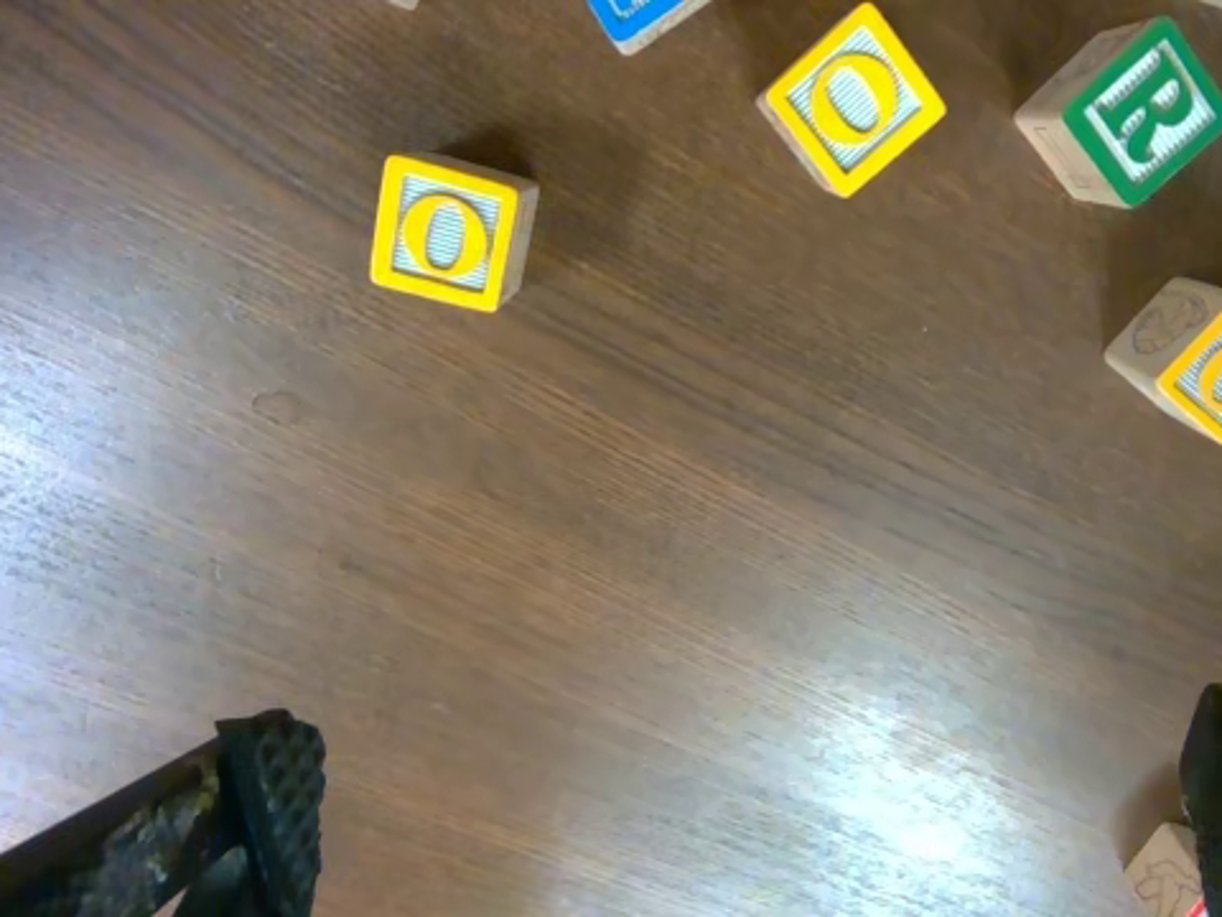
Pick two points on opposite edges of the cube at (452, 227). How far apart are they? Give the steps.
Real size ≈ 3.2 cm
Edges: (438, 302), (465, 164)
Apparent size = √((465 − 438)² + (302 − 164)²) = 141 px
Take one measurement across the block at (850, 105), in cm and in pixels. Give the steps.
Real size ≈ 3.2 cm
Edges: (796, 153), (907, 56)
Apparent size = √((907 − 796)² + (153 − 56)²) = 147 px
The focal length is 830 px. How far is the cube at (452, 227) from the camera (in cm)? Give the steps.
Distance from the camera = focal length × real size / apparent size = 830 × 3.2 / 141 = 18.8 cm
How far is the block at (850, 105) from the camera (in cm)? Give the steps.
Distance from the camera = focal length × real size / apparent size = 830 × 3.2 / 147 = 18.1 cm
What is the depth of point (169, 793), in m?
0.070
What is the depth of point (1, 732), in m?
0.271
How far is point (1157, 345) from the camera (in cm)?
22.0
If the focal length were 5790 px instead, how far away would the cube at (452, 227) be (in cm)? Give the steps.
Distance from the camera = focal length × real size / apparent size = 5790 × 3.2 / 141 = 131.4 cm
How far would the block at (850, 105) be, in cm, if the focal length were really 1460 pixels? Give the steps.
Distance from the camera = focal length × real size / apparent size = 1460 × 3.2 / 147 = 31.8 cm
